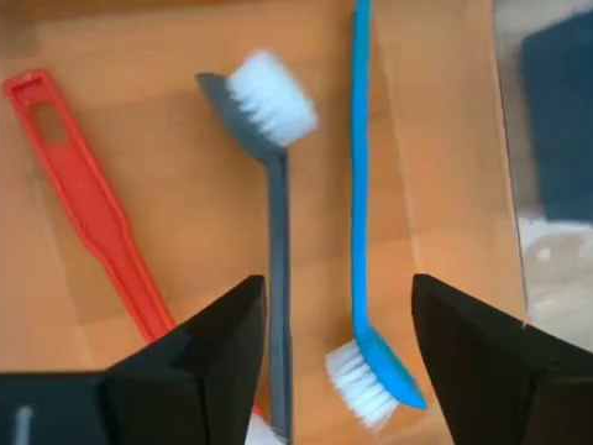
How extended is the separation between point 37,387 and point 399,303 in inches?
7.82

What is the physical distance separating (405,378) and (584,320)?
0.15 m

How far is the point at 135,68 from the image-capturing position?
6.68 inches

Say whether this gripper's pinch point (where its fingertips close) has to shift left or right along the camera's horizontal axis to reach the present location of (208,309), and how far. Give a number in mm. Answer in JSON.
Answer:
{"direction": "left", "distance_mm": 31}

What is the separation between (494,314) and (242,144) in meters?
0.11

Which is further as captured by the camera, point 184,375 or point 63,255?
point 63,255

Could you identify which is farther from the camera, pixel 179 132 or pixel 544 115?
pixel 544 115

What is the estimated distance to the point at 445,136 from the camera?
20.9 cm

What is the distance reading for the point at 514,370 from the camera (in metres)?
0.06

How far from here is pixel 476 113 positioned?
8.34 inches

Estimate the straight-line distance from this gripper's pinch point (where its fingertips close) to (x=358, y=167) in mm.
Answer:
92

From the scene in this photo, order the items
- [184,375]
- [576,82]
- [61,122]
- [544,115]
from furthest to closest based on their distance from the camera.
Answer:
[544,115]
[576,82]
[61,122]
[184,375]

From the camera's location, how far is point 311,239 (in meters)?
0.20

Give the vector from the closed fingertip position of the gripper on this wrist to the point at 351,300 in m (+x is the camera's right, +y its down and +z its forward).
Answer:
(0.016, 0.021, 0.098)

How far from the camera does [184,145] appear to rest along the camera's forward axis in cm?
17.8

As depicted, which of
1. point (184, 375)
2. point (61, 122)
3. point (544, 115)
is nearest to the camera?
point (184, 375)

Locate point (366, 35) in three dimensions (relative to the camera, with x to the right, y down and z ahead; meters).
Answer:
(0.032, -0.087, 0.185)

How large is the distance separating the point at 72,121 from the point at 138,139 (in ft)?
0.08

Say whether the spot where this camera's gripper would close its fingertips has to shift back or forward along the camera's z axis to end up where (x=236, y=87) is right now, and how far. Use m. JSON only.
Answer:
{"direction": "forward", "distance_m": 0.040}

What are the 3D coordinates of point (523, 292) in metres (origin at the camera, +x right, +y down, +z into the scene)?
(0.135, 0.042, 0.234)

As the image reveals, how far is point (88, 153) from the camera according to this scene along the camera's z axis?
162 mm

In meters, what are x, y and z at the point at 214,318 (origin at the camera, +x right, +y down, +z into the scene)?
(-0.016, 0.019, 0.078)

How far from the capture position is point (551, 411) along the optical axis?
5.3 centimetres

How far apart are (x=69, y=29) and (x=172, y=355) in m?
0.15

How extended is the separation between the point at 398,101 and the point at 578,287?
0.17 meters

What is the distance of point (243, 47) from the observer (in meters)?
0.18

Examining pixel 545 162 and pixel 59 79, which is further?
pixel 545 162
